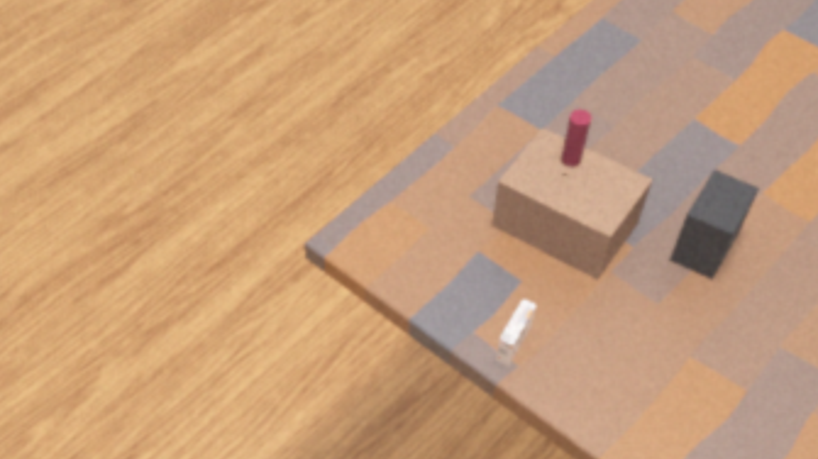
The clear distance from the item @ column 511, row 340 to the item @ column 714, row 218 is 17 centimetres.
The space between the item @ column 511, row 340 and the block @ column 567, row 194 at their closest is 9 centimetres.
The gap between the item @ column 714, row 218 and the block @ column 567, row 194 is 5 centimetres.
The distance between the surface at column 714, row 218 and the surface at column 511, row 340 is 24 centimetres.
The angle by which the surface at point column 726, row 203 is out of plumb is 90°.
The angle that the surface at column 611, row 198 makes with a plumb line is 90°.
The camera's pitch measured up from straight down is 39°.
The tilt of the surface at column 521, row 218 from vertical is 0°.
